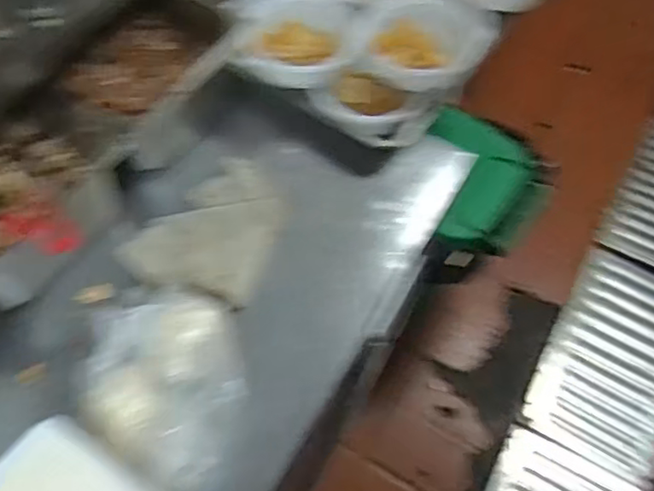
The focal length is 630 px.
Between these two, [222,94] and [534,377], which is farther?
[534,377]

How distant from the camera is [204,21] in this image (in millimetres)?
953

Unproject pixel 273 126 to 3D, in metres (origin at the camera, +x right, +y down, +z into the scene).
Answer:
(-0.086, -0.190, 1.000)

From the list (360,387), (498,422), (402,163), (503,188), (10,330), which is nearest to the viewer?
(10,330)

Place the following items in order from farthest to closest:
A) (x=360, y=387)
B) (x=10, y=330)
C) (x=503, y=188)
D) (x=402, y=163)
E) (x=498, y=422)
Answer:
(x=498, y=422) > (x=503, y=188) > (x=402, y=163) > (x=360, y=387) > (x=10, y=330)

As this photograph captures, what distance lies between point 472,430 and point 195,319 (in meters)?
1.016

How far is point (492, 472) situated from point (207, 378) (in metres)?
1.084

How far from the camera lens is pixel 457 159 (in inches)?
36.98

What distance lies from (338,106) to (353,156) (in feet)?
0.265

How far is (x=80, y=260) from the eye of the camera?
81.1cm

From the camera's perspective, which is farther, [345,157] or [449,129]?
[449,129]

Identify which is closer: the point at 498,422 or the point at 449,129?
the point at 449,129

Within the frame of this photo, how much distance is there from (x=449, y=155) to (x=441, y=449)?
85.1 centimetres

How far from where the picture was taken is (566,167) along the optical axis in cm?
207.1

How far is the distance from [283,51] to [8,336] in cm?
53.9

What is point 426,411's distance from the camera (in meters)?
1.574

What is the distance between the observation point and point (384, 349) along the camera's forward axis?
885 mm

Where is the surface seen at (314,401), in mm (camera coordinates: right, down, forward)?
(-16, 190, 781)

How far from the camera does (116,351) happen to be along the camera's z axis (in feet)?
2.163

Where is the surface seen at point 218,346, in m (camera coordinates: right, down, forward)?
(-0.124, 0.115, 0.722)

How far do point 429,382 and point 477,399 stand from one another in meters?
0.118

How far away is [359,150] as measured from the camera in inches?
38.11

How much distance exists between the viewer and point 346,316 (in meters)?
0.823
